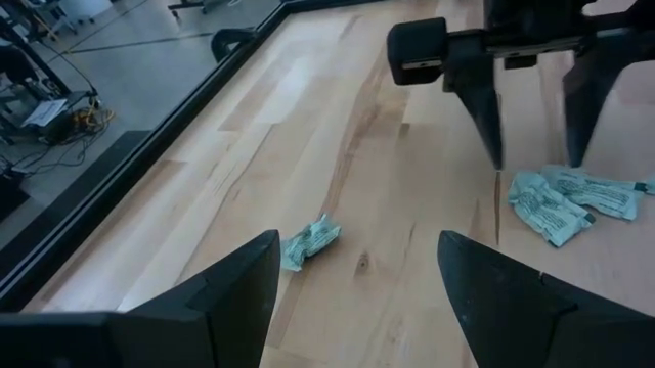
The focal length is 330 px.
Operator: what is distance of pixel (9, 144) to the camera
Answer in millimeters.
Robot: 2515 millimeters.
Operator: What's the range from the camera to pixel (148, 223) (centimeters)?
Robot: 31.2 centimeters.
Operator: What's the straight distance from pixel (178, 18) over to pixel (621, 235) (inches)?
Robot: 172.8 inches.
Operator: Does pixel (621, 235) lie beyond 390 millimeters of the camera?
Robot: Nope.
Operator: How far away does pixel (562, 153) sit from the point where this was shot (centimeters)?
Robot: 24.8 centimeters.
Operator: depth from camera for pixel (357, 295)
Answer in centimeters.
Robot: 21.3 centimeters.
